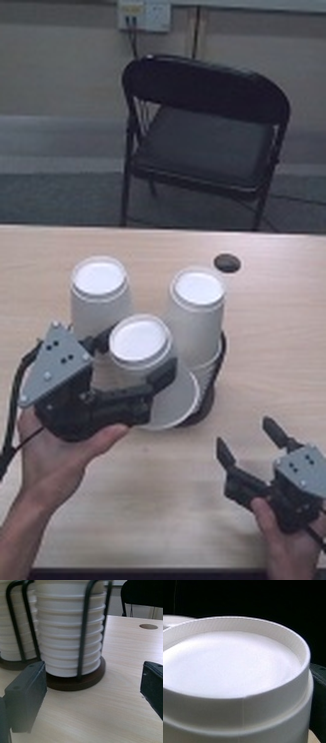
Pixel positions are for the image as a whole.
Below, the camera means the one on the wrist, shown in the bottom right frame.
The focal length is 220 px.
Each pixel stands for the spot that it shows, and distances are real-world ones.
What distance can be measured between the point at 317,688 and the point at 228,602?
1.335 meters

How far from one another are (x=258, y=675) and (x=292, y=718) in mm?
19

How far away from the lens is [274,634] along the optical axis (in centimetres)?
10.1

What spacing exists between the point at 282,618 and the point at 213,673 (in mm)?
1166

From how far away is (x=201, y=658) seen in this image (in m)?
0.087

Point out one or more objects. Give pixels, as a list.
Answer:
- held cup [224, 692]

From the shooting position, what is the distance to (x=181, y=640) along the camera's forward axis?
0.102 m

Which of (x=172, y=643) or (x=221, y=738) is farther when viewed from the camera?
(x=172, y=643)

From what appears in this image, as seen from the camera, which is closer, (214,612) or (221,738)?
(221,738)

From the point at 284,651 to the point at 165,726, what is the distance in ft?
0.183

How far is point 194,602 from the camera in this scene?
4.974 feet

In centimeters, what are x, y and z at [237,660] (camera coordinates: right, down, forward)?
(-0.3, 0.0, 8.8)

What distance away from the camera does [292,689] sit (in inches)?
2.71

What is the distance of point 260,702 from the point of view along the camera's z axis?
0.204 feet

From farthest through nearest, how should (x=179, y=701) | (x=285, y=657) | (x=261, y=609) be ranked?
(x=261, y=609), (x=285, y=657), (x=179, y=701)

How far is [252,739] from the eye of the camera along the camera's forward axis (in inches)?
2.53

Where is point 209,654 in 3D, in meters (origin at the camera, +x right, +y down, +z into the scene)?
(-0.015, -0.003, 0.090)

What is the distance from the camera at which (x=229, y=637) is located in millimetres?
107
